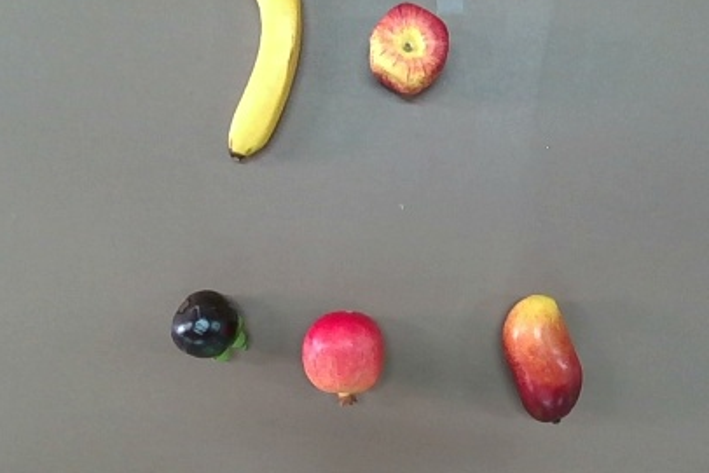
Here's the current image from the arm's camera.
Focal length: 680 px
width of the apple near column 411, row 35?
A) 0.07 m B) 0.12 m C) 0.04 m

A)

